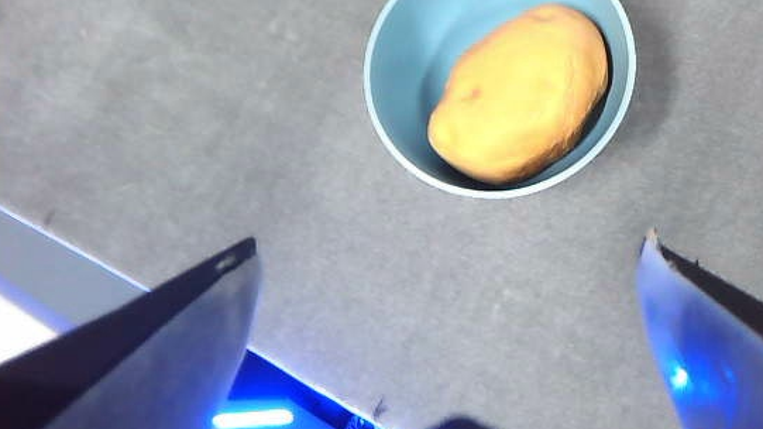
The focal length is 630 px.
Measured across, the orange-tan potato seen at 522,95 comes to 2.5 inches.
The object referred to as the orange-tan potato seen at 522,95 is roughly 3.6 inches long.
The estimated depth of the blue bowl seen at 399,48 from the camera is 12.3 inches.
